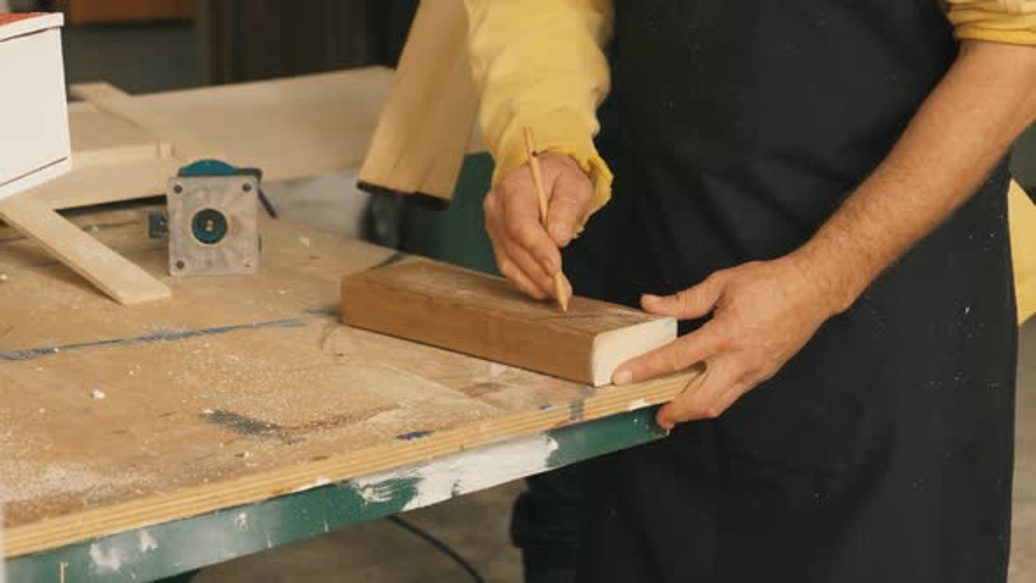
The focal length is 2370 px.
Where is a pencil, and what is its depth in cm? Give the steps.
Pixel: (543, 213)
Edges: (527, 127), (564, 309)
Apparent size = sqrt((564 - 527)^2 + (309 - 127)^2) = 186 px
Real size: about 14.2 cm
Distance from the camera = focal length * real size / apparent size = 2370 * 14.2 / 186 = 180.9 cm
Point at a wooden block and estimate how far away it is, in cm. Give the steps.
Pixel: (501, 322)
Edges: (343, 290), (673, 339)
Apparent size = sqrt((673 - 343)^2 + (339 - 290)^2) = 334 px
Real size: about 25.4 cm
Distance from the camera = focal length * real size / apparent size = 2370 * 25.4 / 334 = 180.2 cm
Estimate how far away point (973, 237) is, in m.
1.917
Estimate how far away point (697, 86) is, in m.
1.947
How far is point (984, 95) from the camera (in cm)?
180.2
